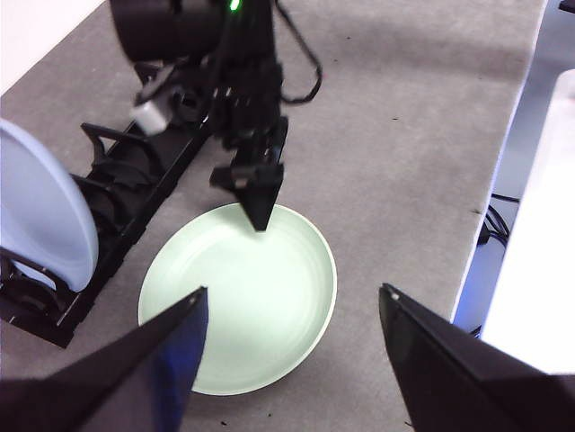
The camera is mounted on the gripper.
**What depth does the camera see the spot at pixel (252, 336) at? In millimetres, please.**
around 395 mm

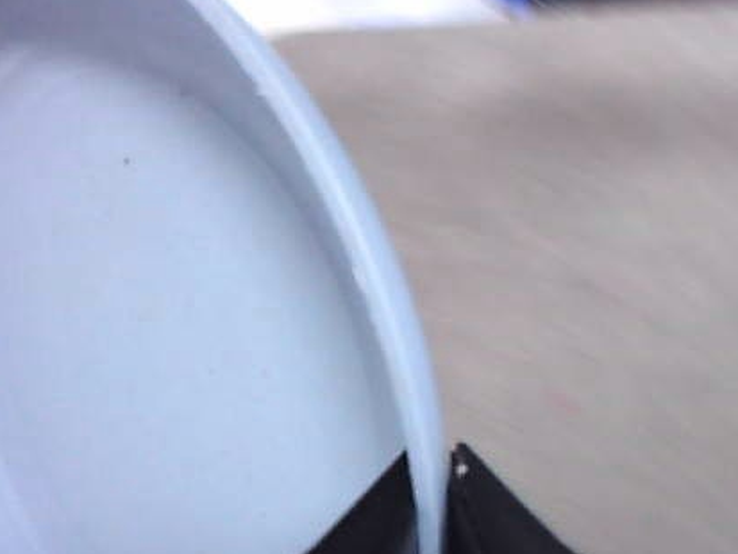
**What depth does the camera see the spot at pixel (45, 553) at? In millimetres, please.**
around 206 mm

